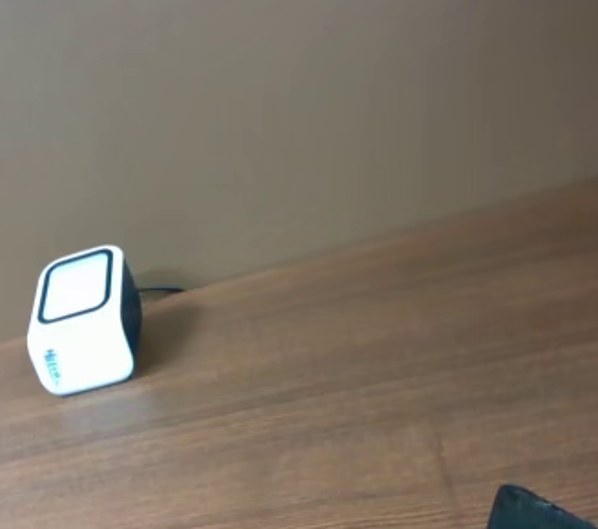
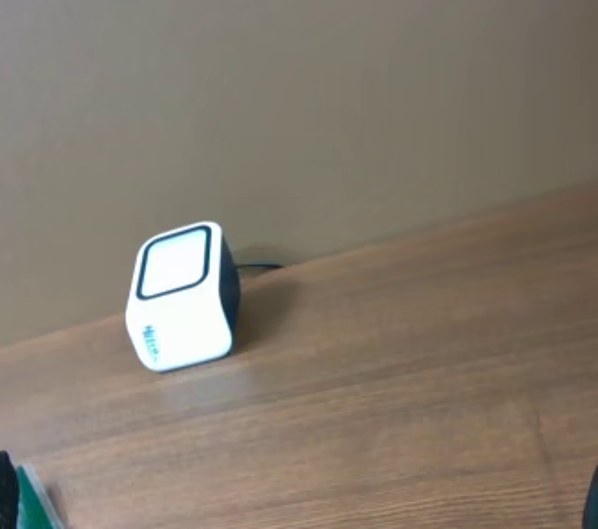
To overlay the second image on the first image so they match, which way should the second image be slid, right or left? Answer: Left.
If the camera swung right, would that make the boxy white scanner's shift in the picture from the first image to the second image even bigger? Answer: No.
